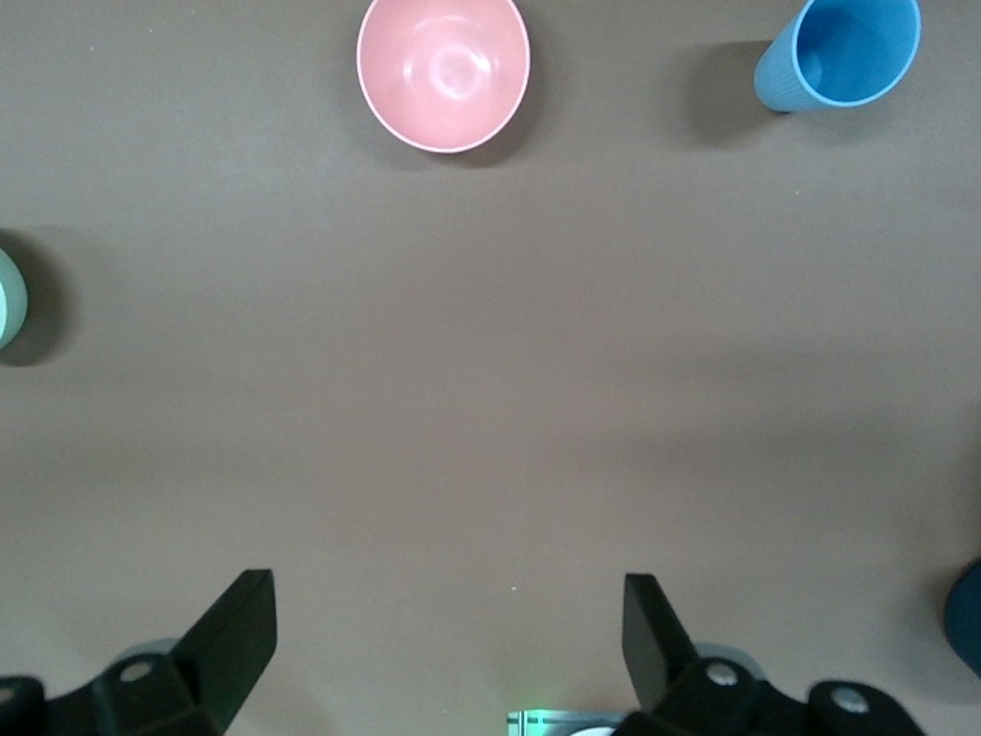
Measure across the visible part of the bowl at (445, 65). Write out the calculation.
True size ≈ 13.4 cm
Opposite edges: (359, 76), (528, 76)
Size in the image = 528 - 359 = 169 px
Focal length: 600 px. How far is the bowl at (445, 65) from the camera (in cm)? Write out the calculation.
Depth = focal length × true size / size in the image = 600 × 13.4 / 169 = 47.6 cm
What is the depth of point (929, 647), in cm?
63.0
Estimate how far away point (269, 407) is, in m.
0.597
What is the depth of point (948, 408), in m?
0.564
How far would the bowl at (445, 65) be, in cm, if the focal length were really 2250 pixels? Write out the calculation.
Depth = focal length × true size / size in the image = 2250 × 13.4 / 169 = 178.4 cm
